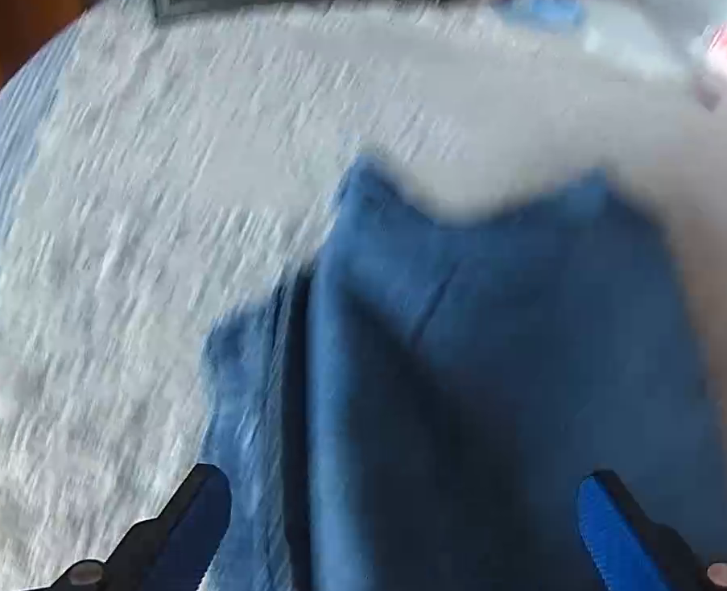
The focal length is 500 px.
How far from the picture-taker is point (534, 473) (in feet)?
0.506

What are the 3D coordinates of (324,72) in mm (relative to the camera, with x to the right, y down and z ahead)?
(-25, -136, 279)

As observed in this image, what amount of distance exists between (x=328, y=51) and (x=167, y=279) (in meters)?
0.182

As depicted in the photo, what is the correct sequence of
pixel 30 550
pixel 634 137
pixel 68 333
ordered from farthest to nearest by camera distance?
pixel 634 137
pixel 68 333
pixel 30 550

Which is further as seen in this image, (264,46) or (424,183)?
(264,46)

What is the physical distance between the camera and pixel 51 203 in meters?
0.227

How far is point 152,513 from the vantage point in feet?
0.523

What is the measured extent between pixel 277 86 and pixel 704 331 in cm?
27.0

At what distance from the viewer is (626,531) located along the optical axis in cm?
7.6

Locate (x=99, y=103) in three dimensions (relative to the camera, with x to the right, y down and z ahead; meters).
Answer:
(-0.168, -0.124, 0.265)

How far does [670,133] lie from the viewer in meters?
0.282

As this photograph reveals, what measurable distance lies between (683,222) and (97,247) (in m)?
0.313

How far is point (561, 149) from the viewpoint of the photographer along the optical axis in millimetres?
259

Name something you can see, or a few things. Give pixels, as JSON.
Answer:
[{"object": "folded blue jeans", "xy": [481, 404]}]

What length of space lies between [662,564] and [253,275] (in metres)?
0.183

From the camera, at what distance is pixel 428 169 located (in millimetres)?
243

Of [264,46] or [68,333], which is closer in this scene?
[68,333]

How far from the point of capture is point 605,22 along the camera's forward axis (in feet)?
1.144
